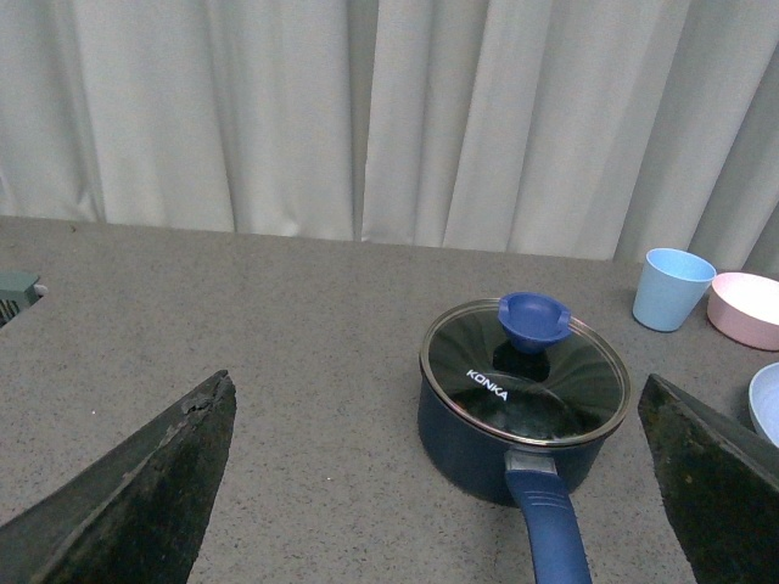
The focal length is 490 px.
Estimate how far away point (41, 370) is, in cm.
47.7
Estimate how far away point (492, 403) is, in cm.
35.2
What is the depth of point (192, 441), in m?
0.08
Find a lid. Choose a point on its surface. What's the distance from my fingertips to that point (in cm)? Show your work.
Where the fingertips would meet: at (438, 388), depth ≈ 10.2 cm
Lid: at (517, 406), depth ≈ 35.1 cm
Forward = object depth - fingertip depth = 35.1 - 10.2 = 24.9 cm
Right of the fingertips ≈ 8.3 cm
Down from the fingertips ≈ 5.9 cm
Total distance = √(forward² + right² + down²) = √(24.9² + 8.3² + 5.9²) = 26.9 cm
